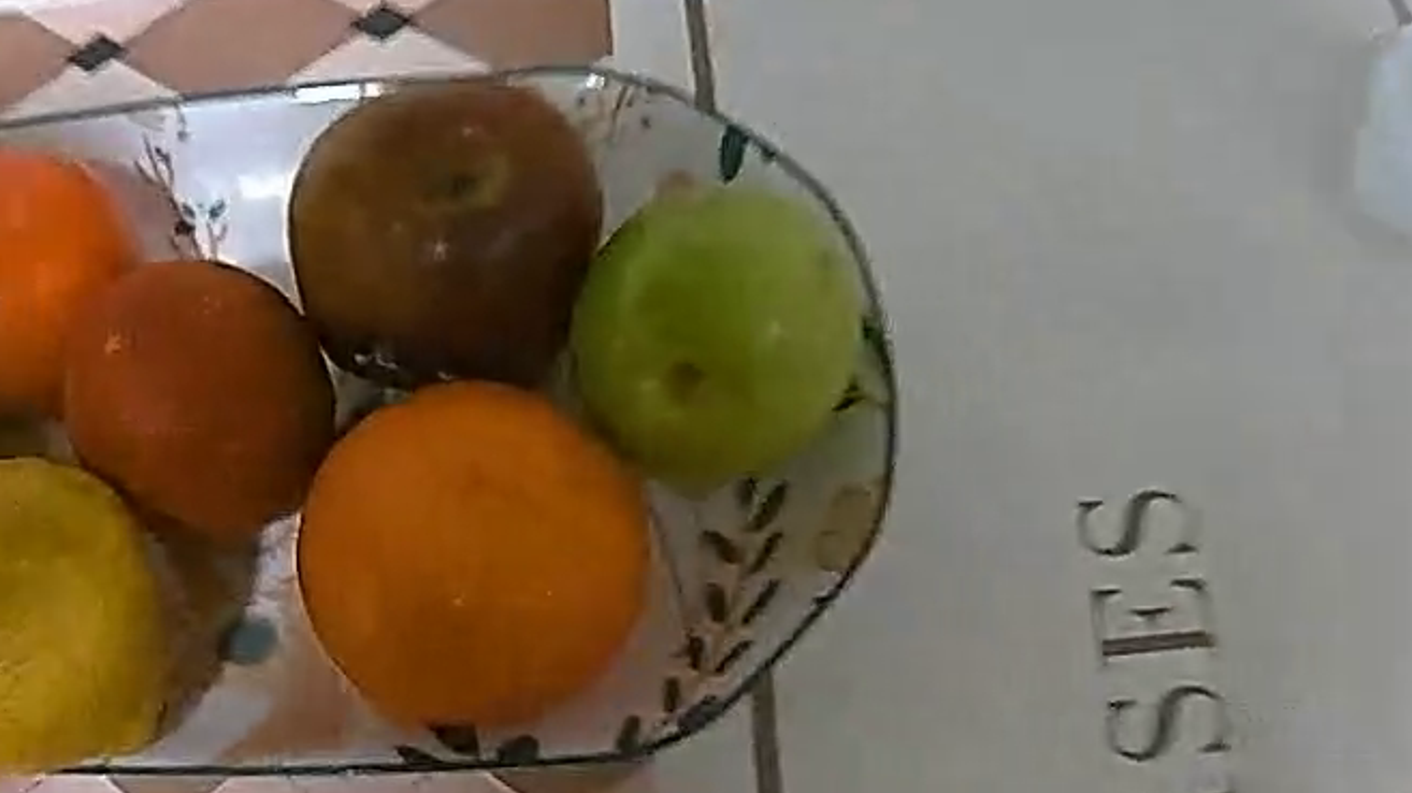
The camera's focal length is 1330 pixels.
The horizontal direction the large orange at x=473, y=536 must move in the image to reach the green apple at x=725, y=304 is right.
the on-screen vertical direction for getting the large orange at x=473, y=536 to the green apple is up
